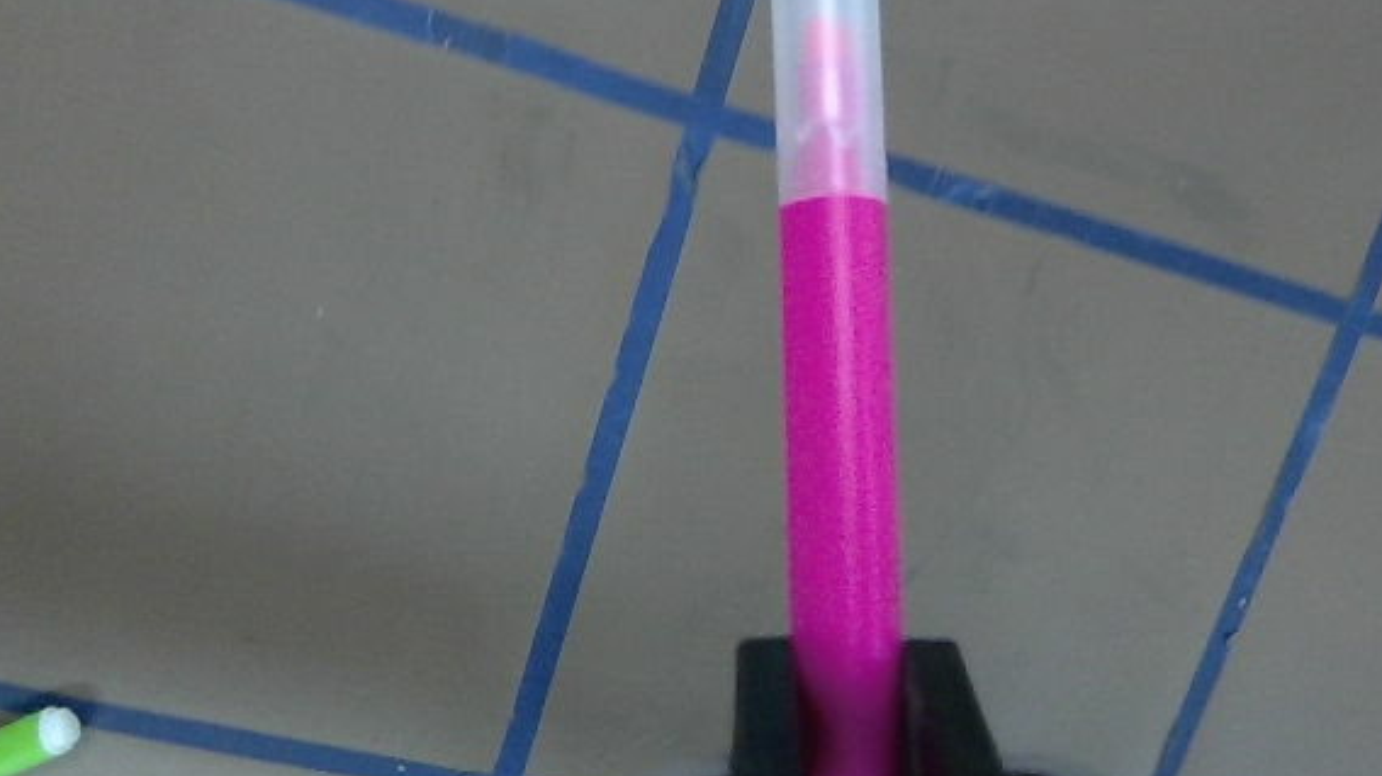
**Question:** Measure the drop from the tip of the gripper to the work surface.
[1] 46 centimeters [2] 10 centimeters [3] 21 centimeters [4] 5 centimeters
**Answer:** [3] 21 centimeters

